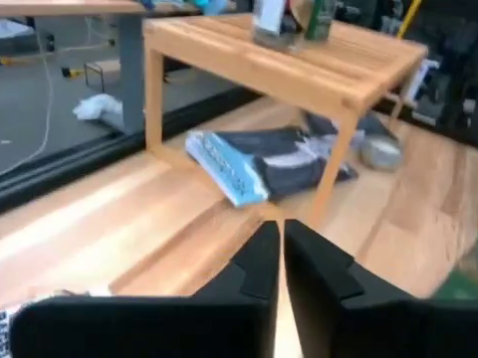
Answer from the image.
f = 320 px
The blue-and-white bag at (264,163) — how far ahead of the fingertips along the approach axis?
Approx. 335 millimetres.
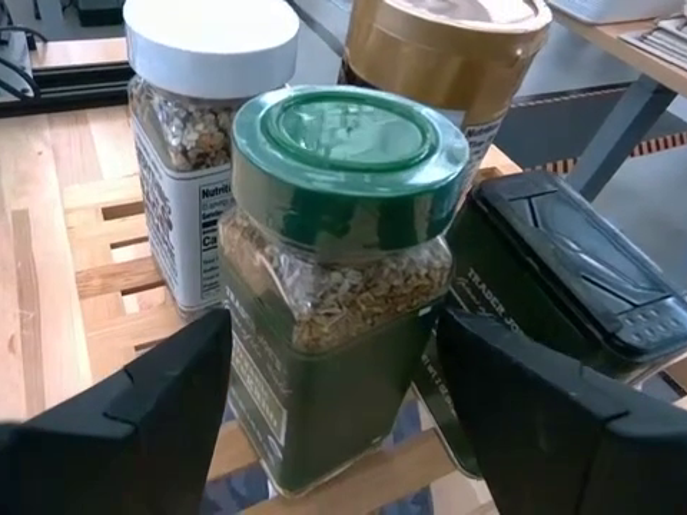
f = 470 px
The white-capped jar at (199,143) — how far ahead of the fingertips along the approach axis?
Approx. 27 millimetres.
